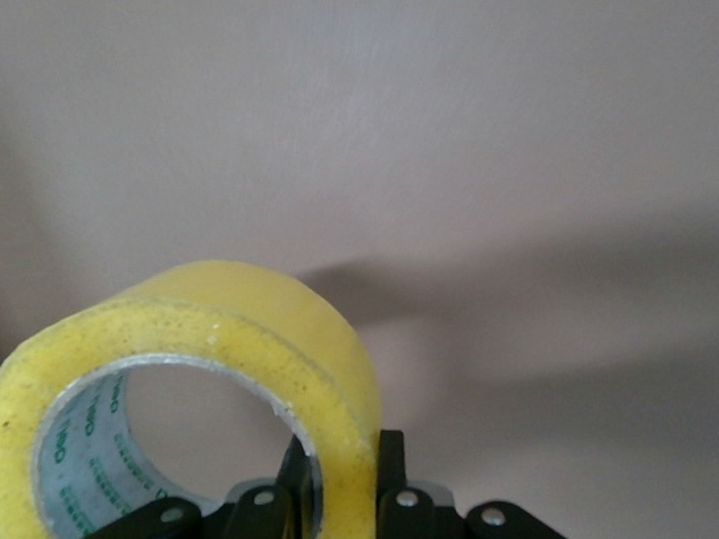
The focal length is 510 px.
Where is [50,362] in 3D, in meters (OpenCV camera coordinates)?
(-0.076, 0.023, 0.128)

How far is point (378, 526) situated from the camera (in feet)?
0.36

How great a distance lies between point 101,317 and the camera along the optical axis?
126 millimetres

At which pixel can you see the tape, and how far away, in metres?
(185, 407), 0.308 metres

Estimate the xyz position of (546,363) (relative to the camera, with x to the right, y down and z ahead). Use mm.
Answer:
(89, 45, 239)

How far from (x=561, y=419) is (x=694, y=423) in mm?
58

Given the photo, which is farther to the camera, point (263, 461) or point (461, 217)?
point (263, 461)

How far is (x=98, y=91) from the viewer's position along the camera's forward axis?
28.3 cm

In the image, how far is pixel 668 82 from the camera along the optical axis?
7.98 inches

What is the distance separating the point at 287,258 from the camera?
0.880 ft

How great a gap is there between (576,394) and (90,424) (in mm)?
201

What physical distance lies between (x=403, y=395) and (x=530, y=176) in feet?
0.41

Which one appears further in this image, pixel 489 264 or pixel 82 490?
pixel 489 264

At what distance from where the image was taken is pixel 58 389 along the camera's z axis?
130 millimetres

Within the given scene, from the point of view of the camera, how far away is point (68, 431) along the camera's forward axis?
0.478 feet

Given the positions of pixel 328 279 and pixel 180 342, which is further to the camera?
pixel 328 279

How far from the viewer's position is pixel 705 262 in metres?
0.21

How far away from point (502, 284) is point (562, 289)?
27 mm
